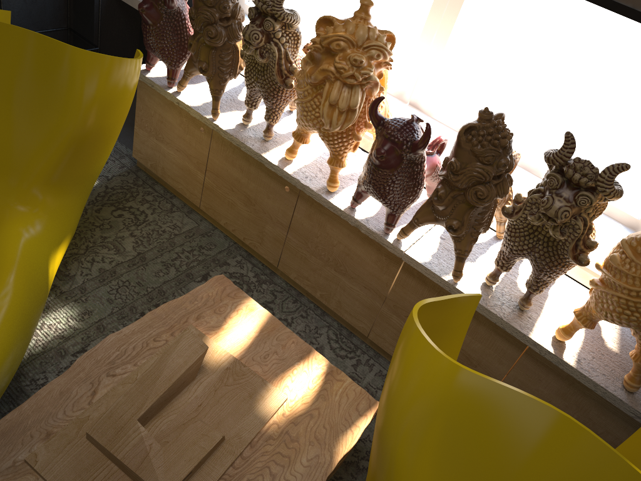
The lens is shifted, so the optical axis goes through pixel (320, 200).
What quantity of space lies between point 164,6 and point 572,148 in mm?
1461

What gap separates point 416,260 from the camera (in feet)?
5.76

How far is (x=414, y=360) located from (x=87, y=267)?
147 centimetres

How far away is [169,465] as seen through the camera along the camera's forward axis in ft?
4.02

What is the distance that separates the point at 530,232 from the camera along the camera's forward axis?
1549 millimetres

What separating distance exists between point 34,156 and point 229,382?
0.88 meters

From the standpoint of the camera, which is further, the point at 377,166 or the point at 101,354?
the point at 377,166

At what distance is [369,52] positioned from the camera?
1.59m

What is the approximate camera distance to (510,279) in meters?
1.81

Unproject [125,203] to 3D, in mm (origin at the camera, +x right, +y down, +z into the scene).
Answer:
(-843, 12, 2395)

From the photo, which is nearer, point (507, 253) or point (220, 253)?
point (507, 253)

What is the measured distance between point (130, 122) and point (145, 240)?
92 centimetres

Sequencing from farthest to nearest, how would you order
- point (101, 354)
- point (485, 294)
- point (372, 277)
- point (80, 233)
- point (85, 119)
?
point (80, 233)
point (372, 277)
point (485, 294)
point (85, 119)
point (101, 354)

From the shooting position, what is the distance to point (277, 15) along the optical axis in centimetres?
173

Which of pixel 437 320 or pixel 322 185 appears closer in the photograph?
pixel 437 320

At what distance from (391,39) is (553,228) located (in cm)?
73

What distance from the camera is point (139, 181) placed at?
2.53 m

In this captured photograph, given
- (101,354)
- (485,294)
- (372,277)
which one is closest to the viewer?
(101,354)

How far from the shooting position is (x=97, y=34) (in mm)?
2958

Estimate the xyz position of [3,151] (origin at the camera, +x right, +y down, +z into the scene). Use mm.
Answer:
(-949, -147, 1657)

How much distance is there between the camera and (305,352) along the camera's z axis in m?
1.64

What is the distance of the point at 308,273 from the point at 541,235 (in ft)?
2.98

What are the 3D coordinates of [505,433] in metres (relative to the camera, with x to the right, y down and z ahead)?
(0.33, 0.42, 1.00)
